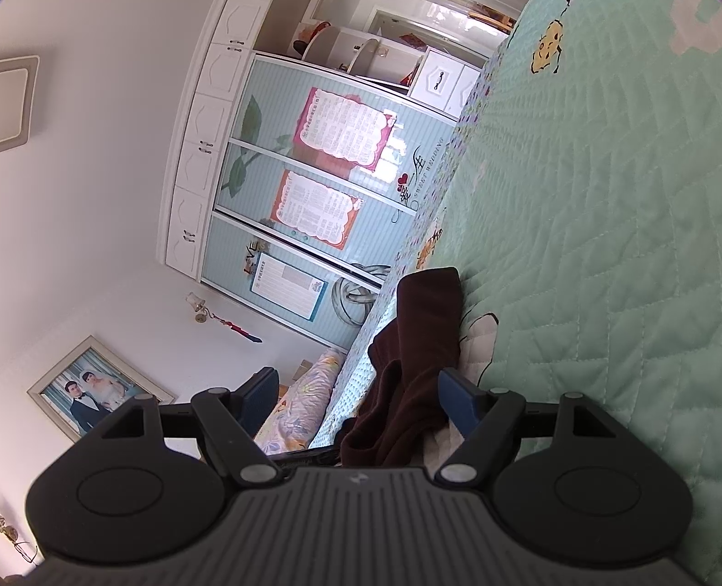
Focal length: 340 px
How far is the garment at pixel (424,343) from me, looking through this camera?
about 22.0 centimetres
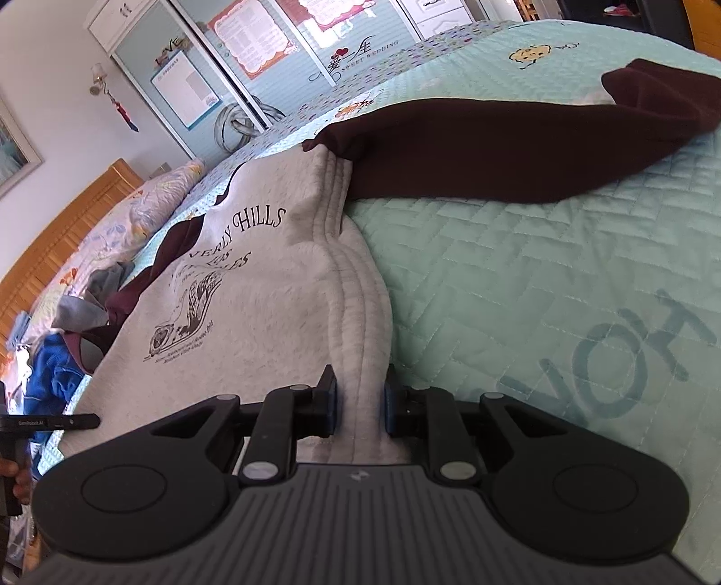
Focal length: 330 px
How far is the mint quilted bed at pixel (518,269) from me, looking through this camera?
about 15.9 centimetres
